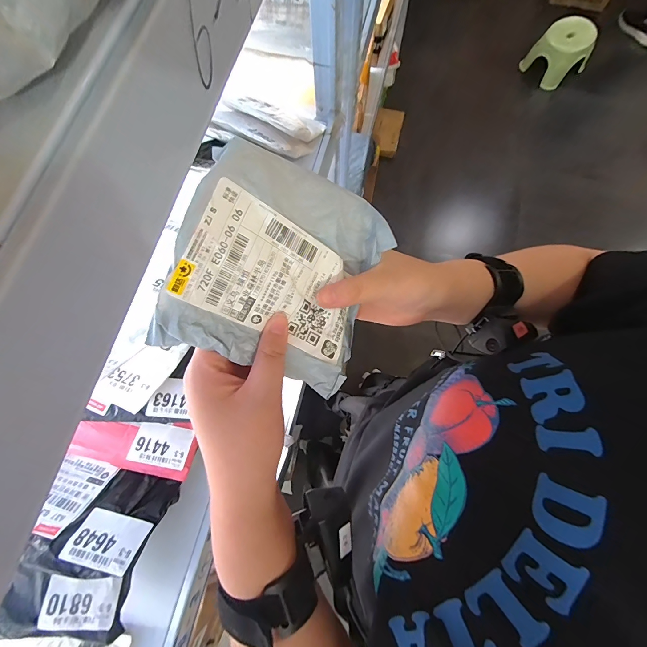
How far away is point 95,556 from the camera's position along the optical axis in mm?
256

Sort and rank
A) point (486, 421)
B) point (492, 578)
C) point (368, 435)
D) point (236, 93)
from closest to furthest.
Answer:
point (492, 578) → point (486, 421) → point (368, 435) → point (236, 93)

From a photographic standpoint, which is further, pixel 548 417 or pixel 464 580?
pixel 548 417

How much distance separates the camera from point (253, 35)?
0.50m

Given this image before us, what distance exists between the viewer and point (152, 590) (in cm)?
33.4

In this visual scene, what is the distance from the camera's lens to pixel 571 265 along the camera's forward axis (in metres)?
0.34

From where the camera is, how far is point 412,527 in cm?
22.1

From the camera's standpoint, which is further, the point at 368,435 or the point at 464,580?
the point at 368,435

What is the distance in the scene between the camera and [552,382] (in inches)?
8.28

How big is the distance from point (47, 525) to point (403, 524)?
293 mm

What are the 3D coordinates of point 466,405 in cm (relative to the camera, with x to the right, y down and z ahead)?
(10.8, 6.2, 24.5)

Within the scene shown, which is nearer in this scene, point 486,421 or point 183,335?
point 183,335

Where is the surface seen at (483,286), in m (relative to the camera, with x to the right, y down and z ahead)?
(0.145, -0.034, 0.293)

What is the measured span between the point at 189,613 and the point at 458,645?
12.74 inches

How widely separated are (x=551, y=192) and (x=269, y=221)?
2.01 metres

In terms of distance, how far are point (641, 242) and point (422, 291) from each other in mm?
2111

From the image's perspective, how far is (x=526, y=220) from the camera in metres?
1.65

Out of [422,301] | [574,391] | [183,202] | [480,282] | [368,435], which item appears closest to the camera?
[574,391]

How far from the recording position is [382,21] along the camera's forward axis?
41.39 inches

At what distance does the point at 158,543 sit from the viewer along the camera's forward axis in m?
0.36

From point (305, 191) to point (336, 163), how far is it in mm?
414

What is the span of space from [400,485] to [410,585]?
0.07 metres

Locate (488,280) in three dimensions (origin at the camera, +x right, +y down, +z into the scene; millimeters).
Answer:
(152, -39, 296)
